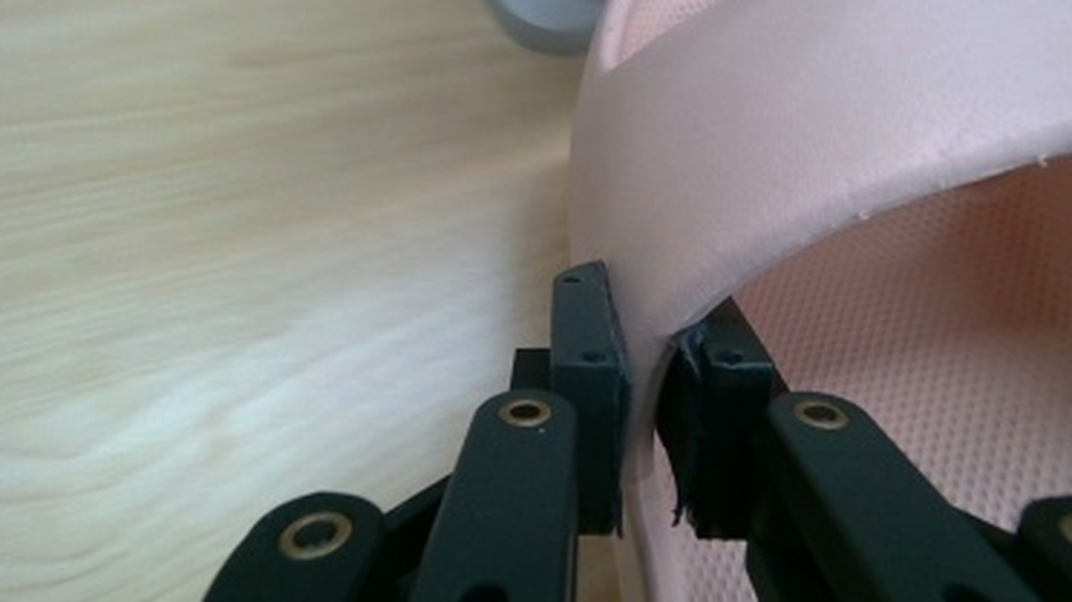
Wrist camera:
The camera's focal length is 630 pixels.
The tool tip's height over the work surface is 8.3 cm.
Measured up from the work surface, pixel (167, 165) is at 0.0 cm.
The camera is 18.5 cm above the work surface.
